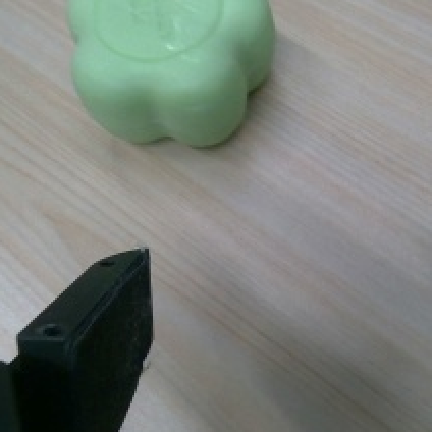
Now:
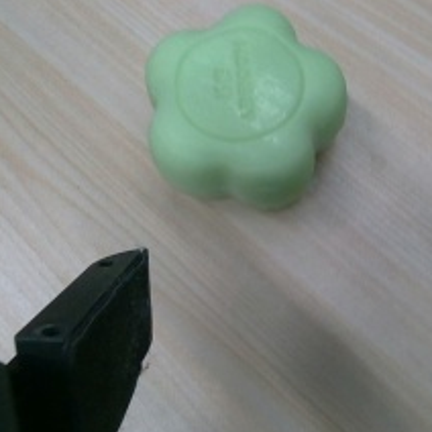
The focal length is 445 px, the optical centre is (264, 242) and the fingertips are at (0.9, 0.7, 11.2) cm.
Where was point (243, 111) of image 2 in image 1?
[162, 32]
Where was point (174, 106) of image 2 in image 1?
[93, 37]
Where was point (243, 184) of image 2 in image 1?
[169, 105]
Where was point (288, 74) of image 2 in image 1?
out of view
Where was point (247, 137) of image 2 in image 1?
[168, 56]
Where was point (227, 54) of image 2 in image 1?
out of view
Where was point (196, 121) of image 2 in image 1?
[116, 46]
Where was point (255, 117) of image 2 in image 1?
[175, 36]
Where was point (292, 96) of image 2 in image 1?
[211, 13]
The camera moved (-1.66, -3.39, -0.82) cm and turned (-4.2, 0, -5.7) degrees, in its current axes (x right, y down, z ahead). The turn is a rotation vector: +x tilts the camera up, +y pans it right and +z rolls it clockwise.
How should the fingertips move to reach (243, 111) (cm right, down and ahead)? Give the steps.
In image 1: (162, 32)
Lens distortion: small
With the camera's turn undone = (162, 32) rotated by (4.2, 0, 5.7) degrees = (182, -19)
Disparity in y = -19 - 111 = -130 px
Pixels from centre = -19 - 242 = -261 px
Depth = (focal length · move down - pixels from centre · move ahead) / disparity = (445 · (-3.39) - (-261) · (-0.82)) / (-130) = (-1508.55 - 214.02) / (-130) = -1722.57 / (-130) = 13.3 cm
Right of the camera = (x - centre x) · depth / focal length = (243 - 264) · 13.3 / 445 = -0.6 cm
Down from the camera = (y - centre y) · depth / focal length = (111 - 242) · 13.3 / 445 = -3.9 cm
Offset = (right, down, depth) - fingertips = (-0.6, -3.9, 13.3) - (0.9, 0.7, 11.2) = (-1.5, -4.6, 2.1) cm
Is that point where the fingertips would close? no
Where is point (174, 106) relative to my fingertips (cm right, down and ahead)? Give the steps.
In image 1: (93, 37)
Lens distortion: small
With the camera's turn undone = (93, 37) rotated by (4.2, 0, 5.7) degrees = (110, -21)
Disparity in y = -21 - 106 = -127 px
Pixels from centre = -21 - 242 = -263 px
Depth = (focal length · move down - pixels from centre · move ahead) / disparity = (445 · (-3.39) - (-263) · (-0.82)) / (-127) = (-1508.55 - 215.66) / (-127) = -1724.21 / (-127) = 13.6 cm
Right of the camera = (x - centre x) · depth / focal length = (174 - 264) · 13.6 / 445 = -2.8 cm
Down from the camera = (y - centre y) · depth / focal length = (106 - 242) · 13.6 / 445 = -4.2 cm
Offset = (right, down, depth) - fingertips = (-2.8, -4.2, 13.6) - (0.9, 0.7, 11.2) = (-3.7, -4.9, 2.4) cm
Is that point where the fingertips would close? no
